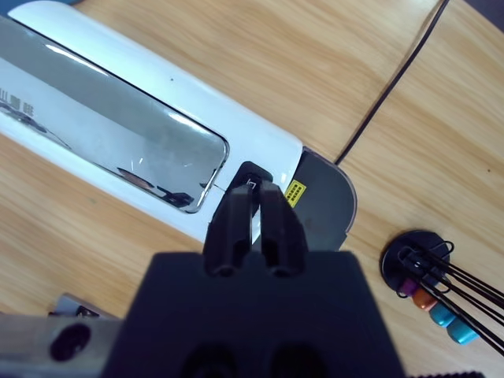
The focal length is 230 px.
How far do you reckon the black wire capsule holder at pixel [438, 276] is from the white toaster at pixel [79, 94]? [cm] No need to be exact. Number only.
46

